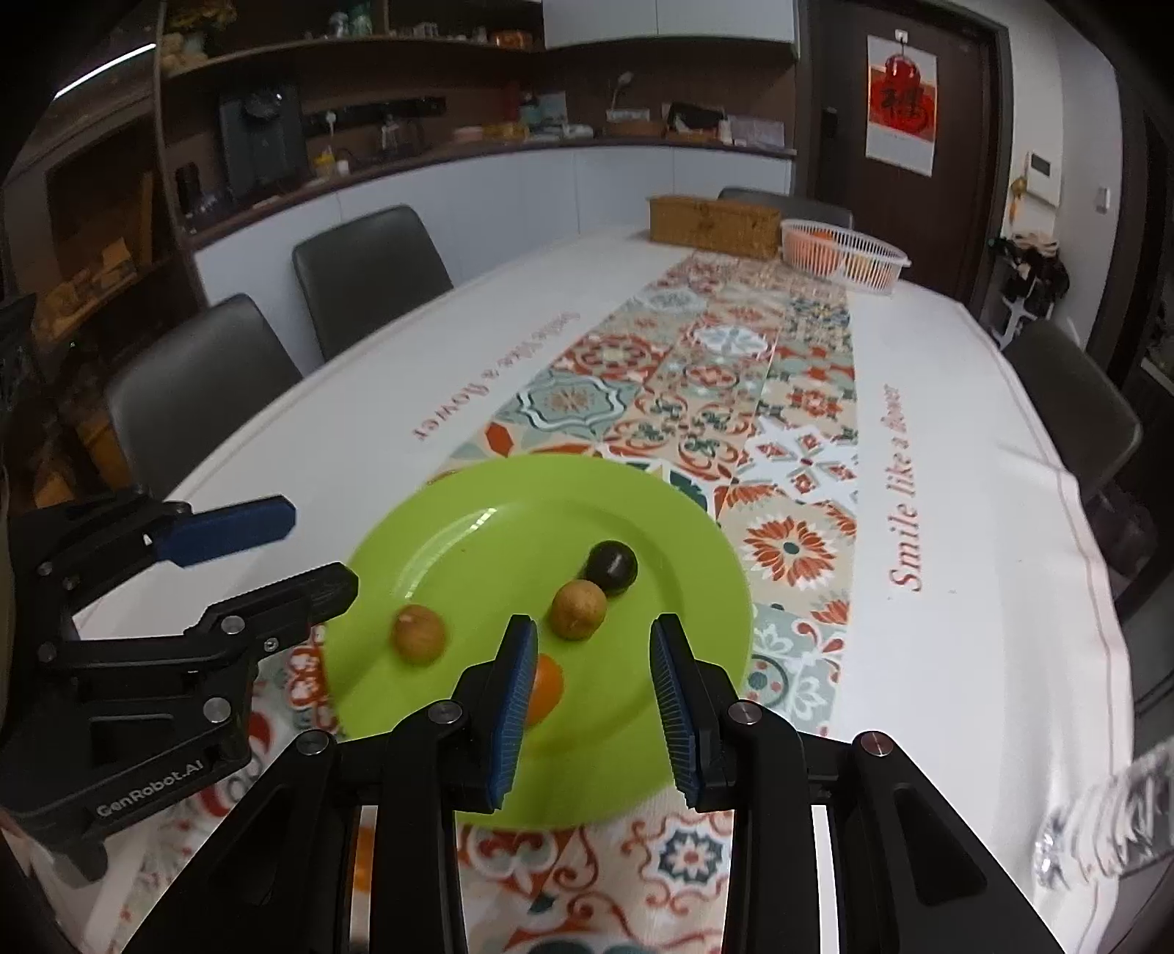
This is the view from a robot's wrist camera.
Left/right direction to push the dark fruit at pixel <609, 568> to the white basket at pixel <853, 260>: right.
Seen from the camera, the offset of the dark fruit at pixel <609, 568> from the brown fruit at pixel <580, 604> is 1.4 centimetres right, 1.4 centimetres up and 1.8 centimetres forward.
In this photo, the way the green plate at pixel <486, 544> must go, left or right, to reach the white basket at pixel <853, 260> is right.
the on-screen vertical direction for getting the brown fruit at pixel <580, 604> to the white basket at pixel <853, 260> is up
Relative to the brown fruit at pixel <580, 604>, the white basket at pixel <853, 260> in camera depth is farther.
Vertical direction in the photo, the green plate at pixel <486, 544> to the white basket at pixel <853, 260>: up.
the depth move for the green plate at pixel <486, 544> to reach the white basket at pixel <853, 260>, relative to the camera, is farther
